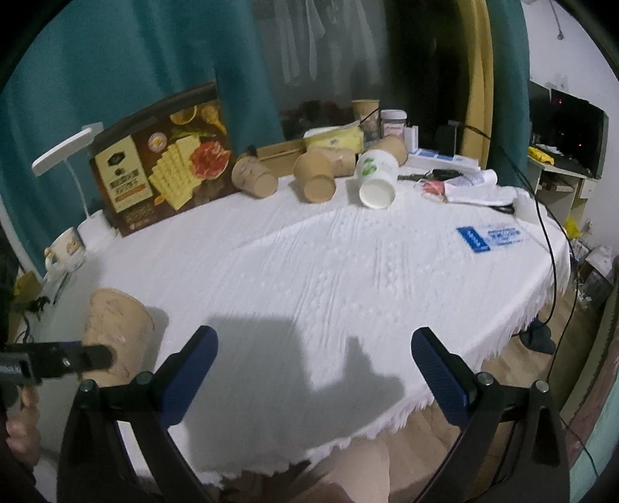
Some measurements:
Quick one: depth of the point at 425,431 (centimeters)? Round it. 50
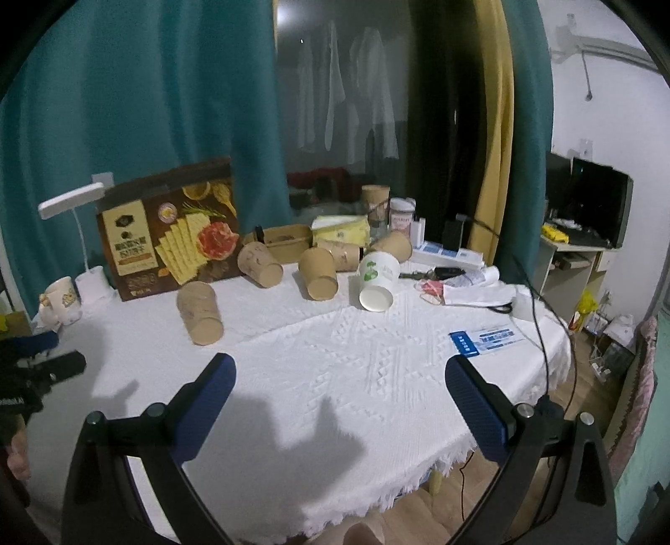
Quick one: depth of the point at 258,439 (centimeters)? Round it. 22
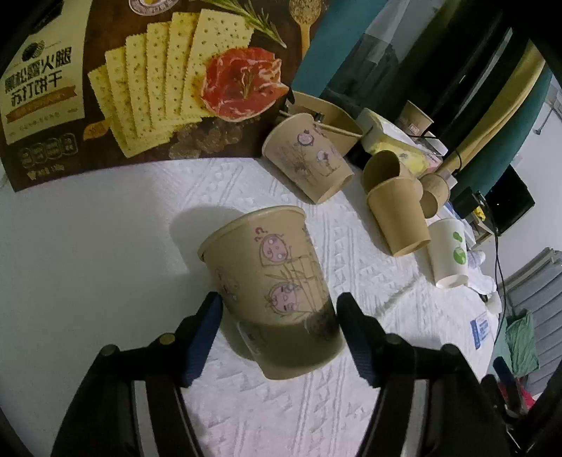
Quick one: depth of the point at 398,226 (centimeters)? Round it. 22
